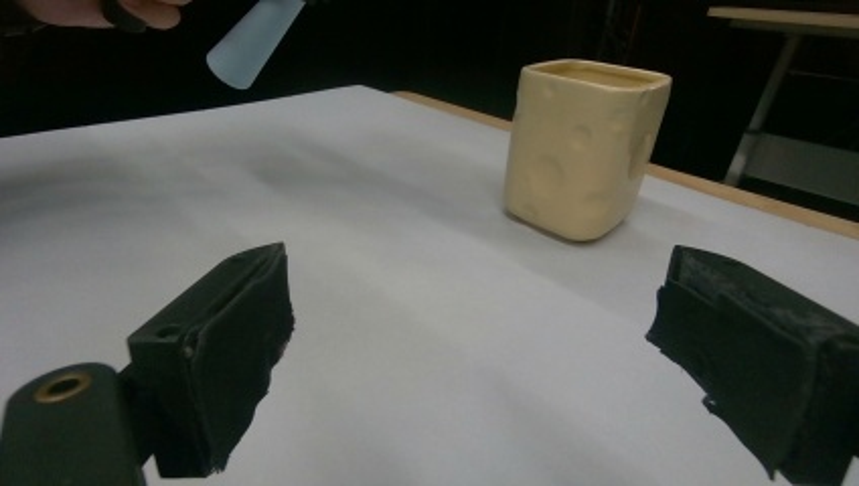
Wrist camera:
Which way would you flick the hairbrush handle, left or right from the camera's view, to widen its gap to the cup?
left
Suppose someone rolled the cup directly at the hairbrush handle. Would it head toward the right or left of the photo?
left
